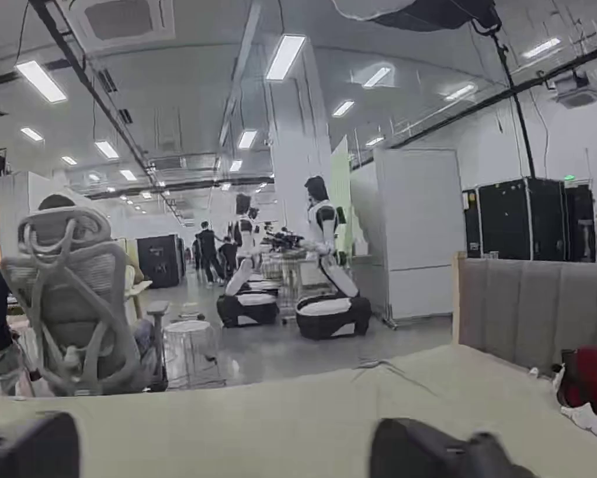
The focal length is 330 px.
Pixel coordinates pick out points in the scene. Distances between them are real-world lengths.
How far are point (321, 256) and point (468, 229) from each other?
106.46 inches

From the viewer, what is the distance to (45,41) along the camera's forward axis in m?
3.225

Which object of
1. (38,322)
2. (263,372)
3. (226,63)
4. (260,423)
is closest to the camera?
(260,423)

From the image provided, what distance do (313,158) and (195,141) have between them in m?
3.833

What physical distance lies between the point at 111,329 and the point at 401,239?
9.283ft

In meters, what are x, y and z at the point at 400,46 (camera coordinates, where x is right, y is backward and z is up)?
(2.318, -6.223, 4.026)

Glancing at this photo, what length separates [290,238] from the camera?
302.8 centimetres

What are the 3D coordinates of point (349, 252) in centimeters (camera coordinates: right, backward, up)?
(55.5, -359.3, -13.6)

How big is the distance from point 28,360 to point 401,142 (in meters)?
8.589

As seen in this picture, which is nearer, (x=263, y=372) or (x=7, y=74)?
(x=263, y=372)

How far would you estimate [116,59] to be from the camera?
16.946 feet

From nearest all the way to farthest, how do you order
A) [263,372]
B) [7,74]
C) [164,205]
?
[263,372] < [7,74] < [164,205]

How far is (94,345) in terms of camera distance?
3.344ft

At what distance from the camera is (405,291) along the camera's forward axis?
3.293 metres

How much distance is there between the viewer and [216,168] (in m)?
8.046

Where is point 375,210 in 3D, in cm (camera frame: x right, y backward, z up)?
(81.5, -346.1, 30.6)

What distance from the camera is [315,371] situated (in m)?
2.280

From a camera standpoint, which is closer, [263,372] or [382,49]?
[263,372]

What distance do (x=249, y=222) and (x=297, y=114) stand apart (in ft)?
10.645

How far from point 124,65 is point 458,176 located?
238.16 inches

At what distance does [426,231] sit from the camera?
10.906 ft

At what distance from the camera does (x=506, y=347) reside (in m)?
1.019
